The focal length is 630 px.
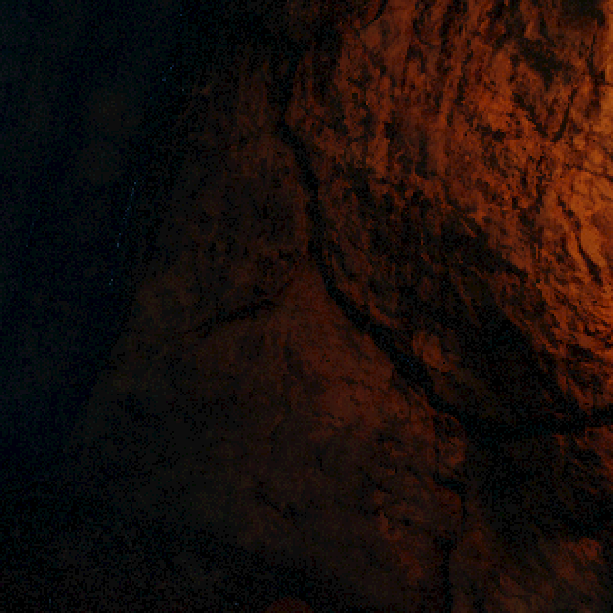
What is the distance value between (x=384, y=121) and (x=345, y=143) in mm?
300

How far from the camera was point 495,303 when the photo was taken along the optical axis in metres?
3.22

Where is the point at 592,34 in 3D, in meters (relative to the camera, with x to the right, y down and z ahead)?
(1.42, -1.35, 2.95)

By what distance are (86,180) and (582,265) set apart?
3.65 m

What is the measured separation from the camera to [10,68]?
5233 mm

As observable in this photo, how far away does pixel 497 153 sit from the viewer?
322cm

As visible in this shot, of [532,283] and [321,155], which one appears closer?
[532,283]

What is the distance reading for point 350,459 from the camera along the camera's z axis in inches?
150

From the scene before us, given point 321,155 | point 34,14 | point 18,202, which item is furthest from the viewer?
point 34,14

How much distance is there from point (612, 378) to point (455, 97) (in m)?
1.65

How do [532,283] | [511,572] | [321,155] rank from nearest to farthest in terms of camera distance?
[532,283]
[511,572]
[321,155]

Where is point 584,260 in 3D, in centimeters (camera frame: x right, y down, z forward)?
(131, -23, 292)

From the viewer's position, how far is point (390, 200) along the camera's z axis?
3583 millimetres

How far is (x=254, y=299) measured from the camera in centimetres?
408

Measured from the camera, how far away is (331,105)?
12.5 ft

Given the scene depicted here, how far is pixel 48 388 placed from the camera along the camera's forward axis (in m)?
4.90

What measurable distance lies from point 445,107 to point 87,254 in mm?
2937

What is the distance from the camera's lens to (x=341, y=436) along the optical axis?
3.83 meters

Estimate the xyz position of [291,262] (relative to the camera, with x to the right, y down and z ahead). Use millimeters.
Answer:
(-85, -303, 4008)

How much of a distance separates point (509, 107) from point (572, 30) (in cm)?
48

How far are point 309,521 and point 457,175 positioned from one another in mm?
2143

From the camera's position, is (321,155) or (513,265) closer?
(513,265)

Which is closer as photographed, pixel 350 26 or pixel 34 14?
pixel 350 26
